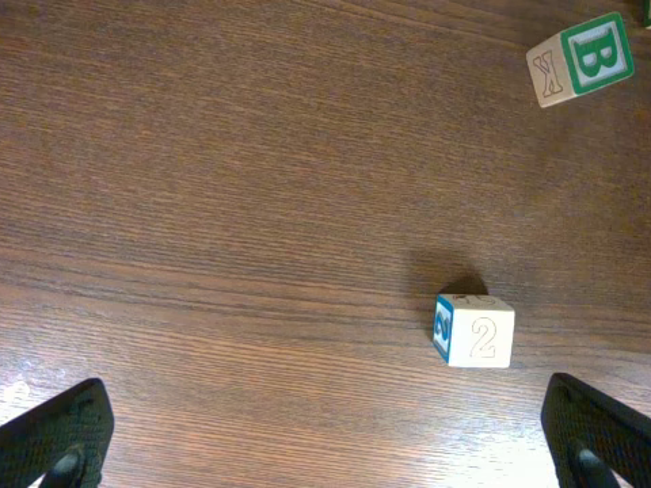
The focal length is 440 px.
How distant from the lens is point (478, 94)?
0.227 metres

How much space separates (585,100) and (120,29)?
0.241m

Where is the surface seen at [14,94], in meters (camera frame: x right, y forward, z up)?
(-0.155, 0.219, 0.075)

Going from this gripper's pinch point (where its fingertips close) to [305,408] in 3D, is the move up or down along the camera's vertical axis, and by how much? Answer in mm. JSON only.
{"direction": "down", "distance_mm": 57}

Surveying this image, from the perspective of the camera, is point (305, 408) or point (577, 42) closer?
point (577, 42)

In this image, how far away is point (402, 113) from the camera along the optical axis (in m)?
0.227

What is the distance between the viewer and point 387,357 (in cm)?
24.2

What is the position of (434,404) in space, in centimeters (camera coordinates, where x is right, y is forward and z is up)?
(6.1, 24.6, -9.1)

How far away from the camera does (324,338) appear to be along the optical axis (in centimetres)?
23.9

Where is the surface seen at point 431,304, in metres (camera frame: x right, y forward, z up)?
(0.058, 0.239, -0.033)

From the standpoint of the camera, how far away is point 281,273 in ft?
0.769

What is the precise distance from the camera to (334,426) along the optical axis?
0.806ft

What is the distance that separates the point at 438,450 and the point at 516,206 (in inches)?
5.68

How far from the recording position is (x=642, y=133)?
0.762ft

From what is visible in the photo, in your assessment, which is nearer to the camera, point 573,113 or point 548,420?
point 548,420

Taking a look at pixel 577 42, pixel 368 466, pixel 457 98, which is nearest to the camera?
pixel 577 42

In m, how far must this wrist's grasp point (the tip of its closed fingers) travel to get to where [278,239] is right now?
0.144

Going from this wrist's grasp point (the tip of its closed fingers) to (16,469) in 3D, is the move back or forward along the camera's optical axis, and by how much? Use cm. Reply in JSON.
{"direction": "back", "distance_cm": 2.7}

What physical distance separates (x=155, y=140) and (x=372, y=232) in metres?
0.121

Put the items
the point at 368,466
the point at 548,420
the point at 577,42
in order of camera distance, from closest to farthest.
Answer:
the point at 548,420 < the point at 577,42 < the point at 368,466

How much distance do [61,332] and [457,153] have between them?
23.0cm

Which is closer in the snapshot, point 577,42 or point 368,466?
point 577,42

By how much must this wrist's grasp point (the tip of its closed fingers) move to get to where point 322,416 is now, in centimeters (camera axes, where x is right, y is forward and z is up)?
(-0.2, 15.0, -6.2)

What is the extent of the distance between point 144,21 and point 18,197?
0.110m

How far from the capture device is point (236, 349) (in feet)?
0.782

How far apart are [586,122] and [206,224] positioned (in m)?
0.207

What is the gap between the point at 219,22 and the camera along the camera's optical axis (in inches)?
8.61
